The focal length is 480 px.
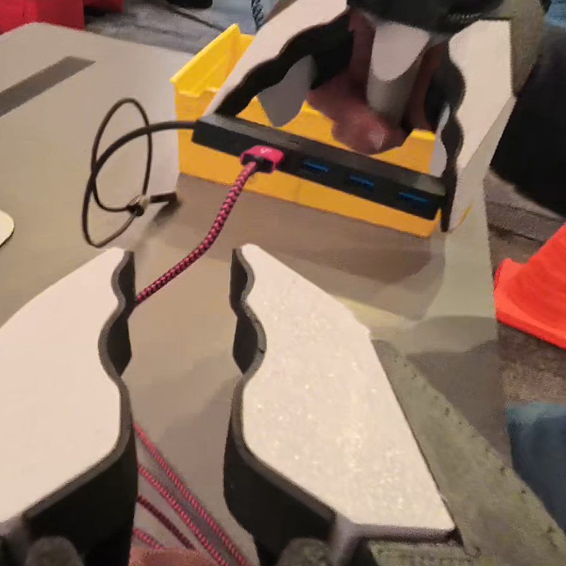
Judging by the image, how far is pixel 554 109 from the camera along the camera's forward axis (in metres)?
0.34

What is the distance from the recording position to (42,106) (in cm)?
58.1

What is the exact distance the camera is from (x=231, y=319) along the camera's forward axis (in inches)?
14.91

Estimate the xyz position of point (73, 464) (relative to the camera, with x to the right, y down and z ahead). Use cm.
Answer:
(-3.0, 2.6, 6.4)

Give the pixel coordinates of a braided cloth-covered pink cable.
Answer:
(191, 258)

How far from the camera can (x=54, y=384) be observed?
0.08 meters

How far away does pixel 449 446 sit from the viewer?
0.08 metres

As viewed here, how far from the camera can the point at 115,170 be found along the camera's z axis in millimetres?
501

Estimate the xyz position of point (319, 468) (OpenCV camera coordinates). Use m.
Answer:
(0.004, 0.026, 0.071)

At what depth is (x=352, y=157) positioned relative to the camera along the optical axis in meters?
0.22

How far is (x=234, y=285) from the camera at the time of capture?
0.12 metres
